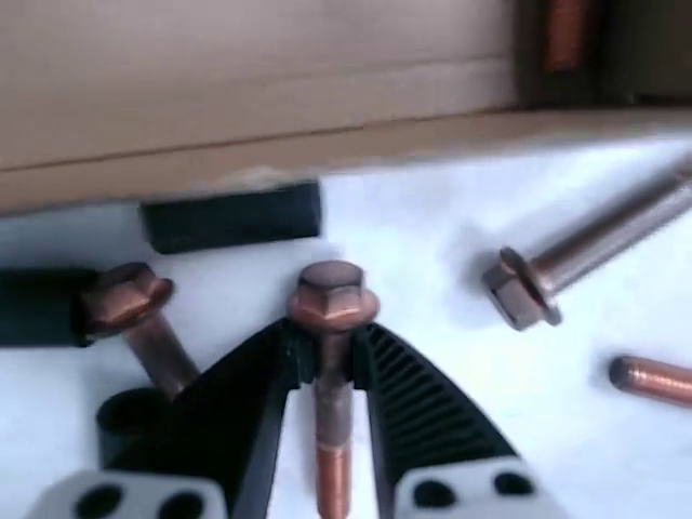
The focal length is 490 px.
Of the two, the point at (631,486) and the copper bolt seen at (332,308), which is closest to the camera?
The closer one is the copper bolt seen at (332,308).
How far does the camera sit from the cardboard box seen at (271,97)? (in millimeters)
Looks like 109 mm.
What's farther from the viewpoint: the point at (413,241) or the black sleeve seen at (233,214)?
That's the point at (413,241).
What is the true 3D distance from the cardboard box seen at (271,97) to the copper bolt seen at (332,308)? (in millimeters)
approx 50 mm
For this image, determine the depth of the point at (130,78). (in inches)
The camera is 4.2 in from the point at (130,78).
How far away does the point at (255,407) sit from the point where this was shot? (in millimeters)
About 97 mm from the camera.
